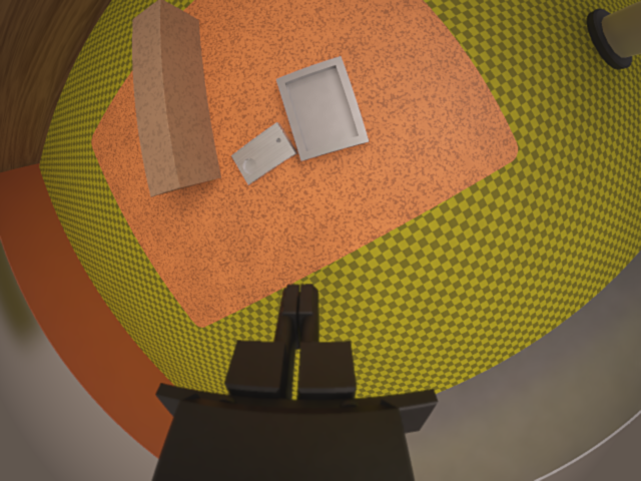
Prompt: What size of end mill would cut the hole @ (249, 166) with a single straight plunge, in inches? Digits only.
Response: 0.7

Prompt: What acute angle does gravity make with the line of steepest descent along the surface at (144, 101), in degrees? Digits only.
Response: 90

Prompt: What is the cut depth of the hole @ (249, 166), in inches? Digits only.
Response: 0.2

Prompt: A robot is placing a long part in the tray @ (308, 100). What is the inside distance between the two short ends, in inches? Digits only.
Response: 3.0

